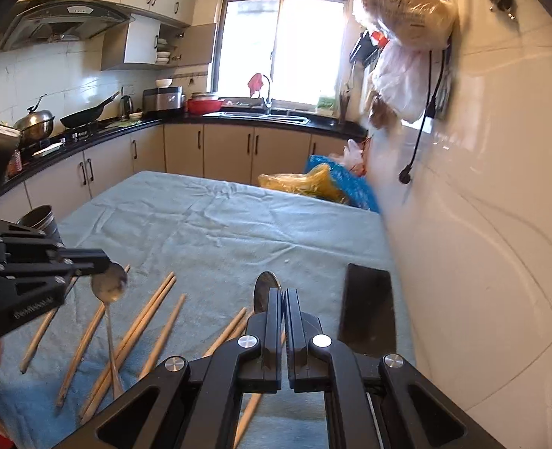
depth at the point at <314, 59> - 161.3 centimeters
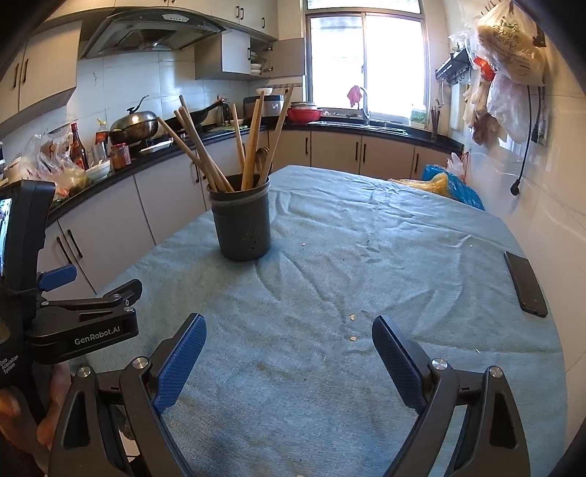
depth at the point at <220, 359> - 18.5 centimeters
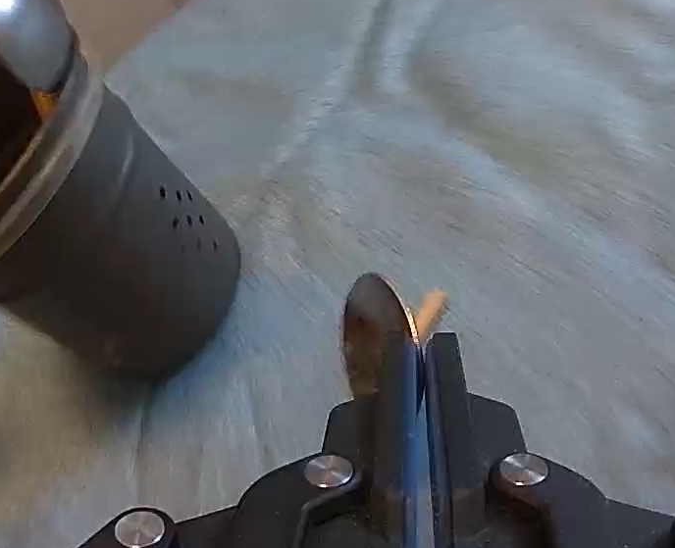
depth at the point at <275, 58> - 25.1 centimeters
